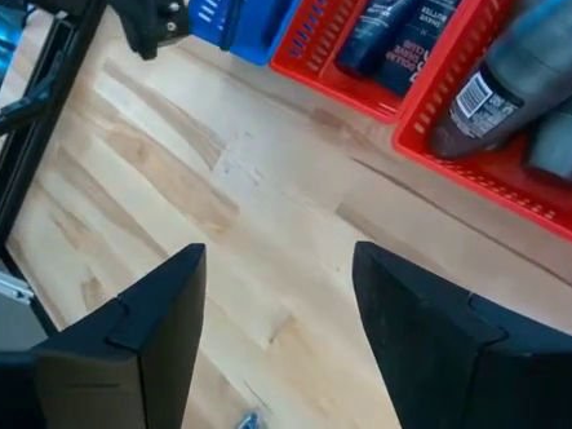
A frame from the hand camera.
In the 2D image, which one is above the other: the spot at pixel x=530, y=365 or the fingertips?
The fingertips.

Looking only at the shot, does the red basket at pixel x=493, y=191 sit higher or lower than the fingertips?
Higher.

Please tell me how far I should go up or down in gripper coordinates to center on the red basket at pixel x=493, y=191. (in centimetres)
Down: 2.1 cm.

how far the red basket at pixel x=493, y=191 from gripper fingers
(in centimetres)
16.9 cm.

